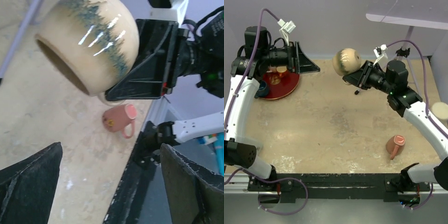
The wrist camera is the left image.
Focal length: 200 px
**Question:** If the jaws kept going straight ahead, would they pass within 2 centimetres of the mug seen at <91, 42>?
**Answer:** No

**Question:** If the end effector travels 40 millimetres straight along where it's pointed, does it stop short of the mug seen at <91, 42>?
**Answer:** Yes

